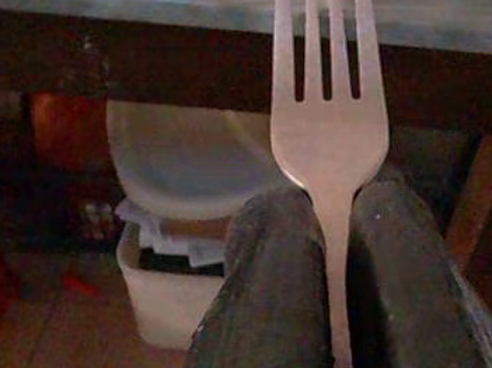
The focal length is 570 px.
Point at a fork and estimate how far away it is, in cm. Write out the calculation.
Pixel: (330, 140)
Opposite edges: (272, 142), (387, 142)
Size in the image = 387 - 272 = 115 px
Actual size ~ 2.2 cm
Distance from the camera = focal length * actual size / size in the image = 570 * 2.2 / 115 = 10.9 cm
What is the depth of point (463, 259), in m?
0.483
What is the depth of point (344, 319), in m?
0.081
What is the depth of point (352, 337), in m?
0.075
